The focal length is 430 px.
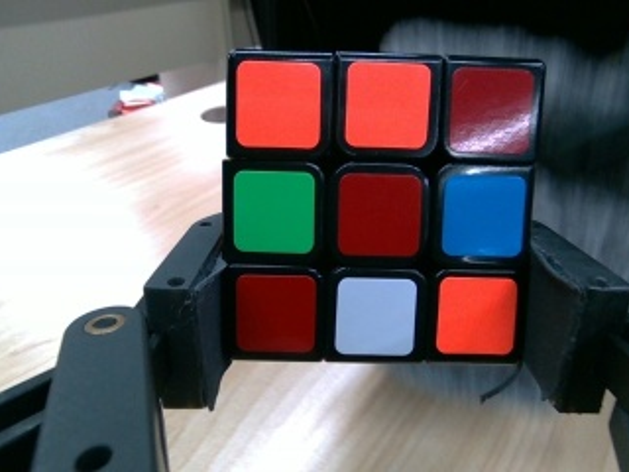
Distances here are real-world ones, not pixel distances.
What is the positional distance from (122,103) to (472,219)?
2308mm

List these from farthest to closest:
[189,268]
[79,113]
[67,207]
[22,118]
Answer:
[79,113] > [22,118] > [67,207] > [189,268]

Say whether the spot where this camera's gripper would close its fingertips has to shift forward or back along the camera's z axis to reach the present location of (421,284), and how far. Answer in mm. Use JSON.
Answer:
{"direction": "back", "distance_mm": 32}

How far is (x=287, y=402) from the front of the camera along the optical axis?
0.616ft

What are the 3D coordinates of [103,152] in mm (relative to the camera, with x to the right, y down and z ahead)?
(-190, -75, 385)

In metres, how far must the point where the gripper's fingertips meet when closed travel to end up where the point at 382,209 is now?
0.032

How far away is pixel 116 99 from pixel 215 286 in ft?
7.531

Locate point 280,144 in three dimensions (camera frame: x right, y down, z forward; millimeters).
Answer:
(-6, -17, 80)

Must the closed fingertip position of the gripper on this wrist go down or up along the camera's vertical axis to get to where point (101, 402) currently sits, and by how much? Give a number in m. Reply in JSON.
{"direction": "down", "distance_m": 0.018}

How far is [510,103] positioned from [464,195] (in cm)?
1.9

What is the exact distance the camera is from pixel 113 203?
0.316m

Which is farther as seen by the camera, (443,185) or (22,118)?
(22,118)

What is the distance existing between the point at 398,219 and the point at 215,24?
1.953m

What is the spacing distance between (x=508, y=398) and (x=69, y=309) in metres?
0.226

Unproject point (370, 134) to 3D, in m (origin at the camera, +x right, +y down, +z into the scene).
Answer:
(0.010, -0.019, 0.079)

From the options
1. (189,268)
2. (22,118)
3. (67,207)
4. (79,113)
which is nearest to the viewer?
(189,268)

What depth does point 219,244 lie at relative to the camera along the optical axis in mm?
90

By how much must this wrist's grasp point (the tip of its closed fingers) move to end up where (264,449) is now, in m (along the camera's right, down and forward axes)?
(-0.032, 0.084, 0.060)

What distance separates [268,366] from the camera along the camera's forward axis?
0.665 feet

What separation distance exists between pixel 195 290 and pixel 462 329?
0.049m

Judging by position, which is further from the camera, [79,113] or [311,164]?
[79,113]

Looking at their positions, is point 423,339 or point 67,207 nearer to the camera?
point 423,339

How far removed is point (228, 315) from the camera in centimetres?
8.3

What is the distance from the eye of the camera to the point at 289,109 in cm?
7.8

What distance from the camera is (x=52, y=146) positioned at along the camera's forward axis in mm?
396

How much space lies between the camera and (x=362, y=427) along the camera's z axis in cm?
17.8

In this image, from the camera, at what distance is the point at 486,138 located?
79 mm
